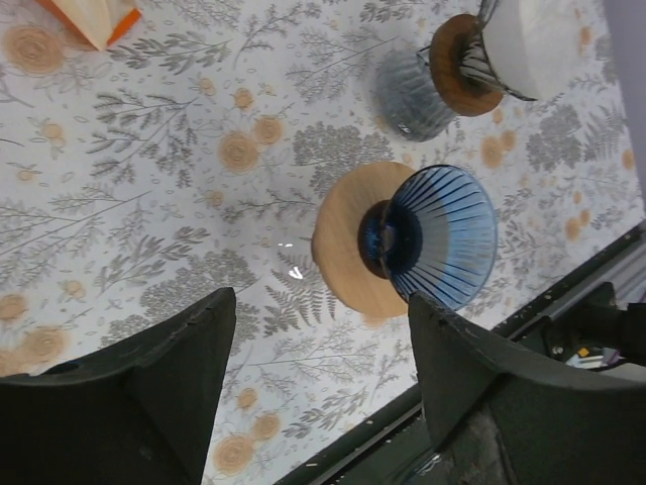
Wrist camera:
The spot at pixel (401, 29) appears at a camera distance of 49 cm.
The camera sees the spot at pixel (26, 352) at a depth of 32 cm.
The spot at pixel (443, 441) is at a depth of 10 cm.
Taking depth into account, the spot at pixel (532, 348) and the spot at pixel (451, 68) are 44 cm apart.
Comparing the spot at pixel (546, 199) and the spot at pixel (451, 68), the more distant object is the spot at pixel (546, 199).
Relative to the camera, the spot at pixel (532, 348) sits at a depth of 59 cm.
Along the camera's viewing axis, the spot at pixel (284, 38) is 42 cm out.
